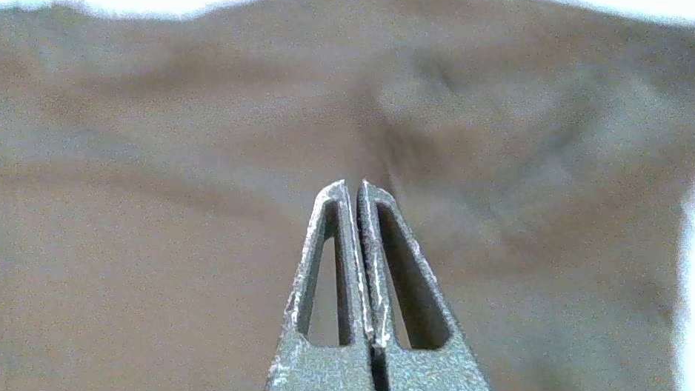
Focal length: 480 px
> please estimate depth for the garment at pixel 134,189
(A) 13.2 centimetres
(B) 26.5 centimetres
(B) 26.5 centimetres
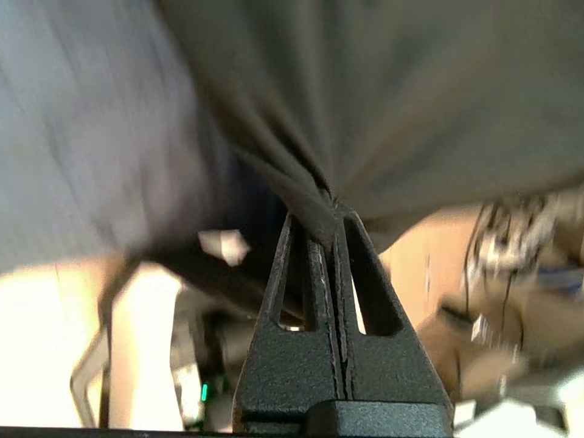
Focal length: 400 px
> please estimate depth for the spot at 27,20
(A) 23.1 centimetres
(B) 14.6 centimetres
(B) 14.6 centimetres
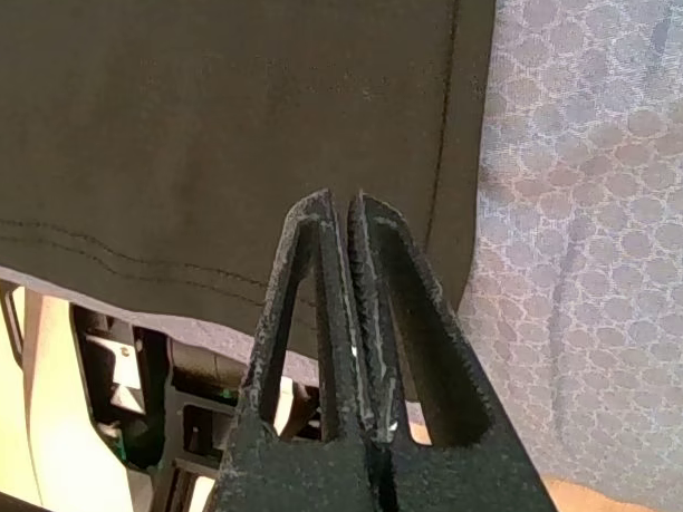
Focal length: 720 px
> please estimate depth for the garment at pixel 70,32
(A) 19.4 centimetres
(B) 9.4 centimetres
(A) 19.4 centimetres
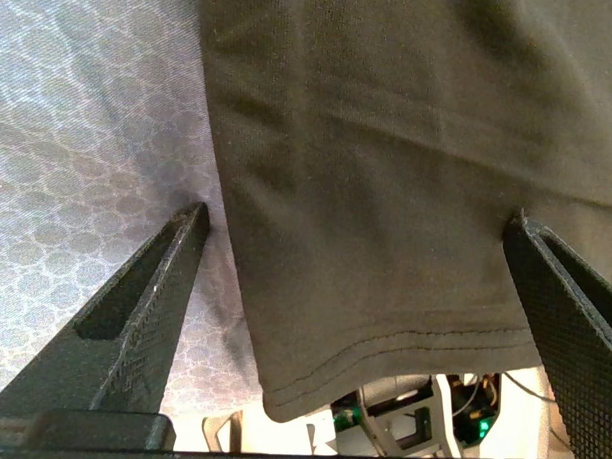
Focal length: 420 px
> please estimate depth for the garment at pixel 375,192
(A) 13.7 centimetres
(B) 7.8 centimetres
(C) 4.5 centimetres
(A) 13.7 centimetres
